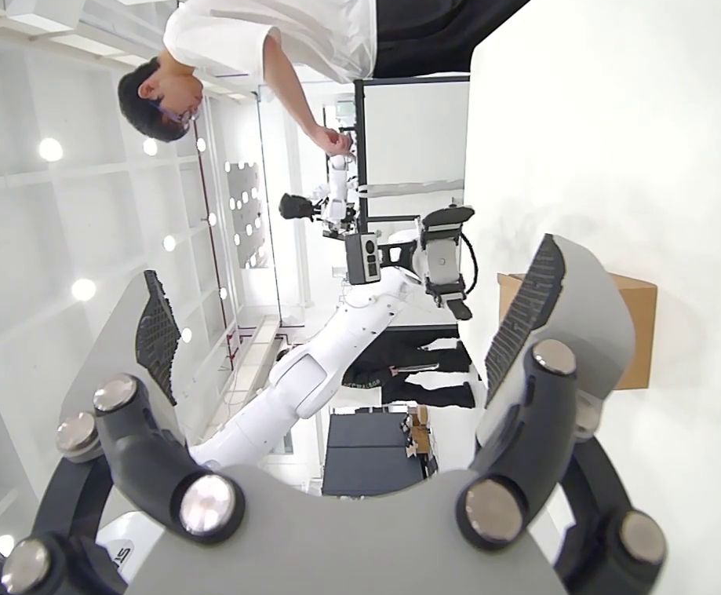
1. Say which is more distant from the camera: the surface at (649, 245) or the surface at (257, 201). Answer in a sentence.
Of the surface at (649, 245) and the surface at (257, 201), the one farther from the camera is the surface at (257, 201).
2. Estimate the camera's range to the surface at (522, 40). Answer in a sentence.
Relative to the camera, the surface at (522, 40) sits at a depth of 45 cm.
3. Distance from the surface at (649, 245) to the surface at (216, 184)? Answer in a sentence.
distance from the surface at (216, 184) to the surface at (649, 245) is roughly 808 cm
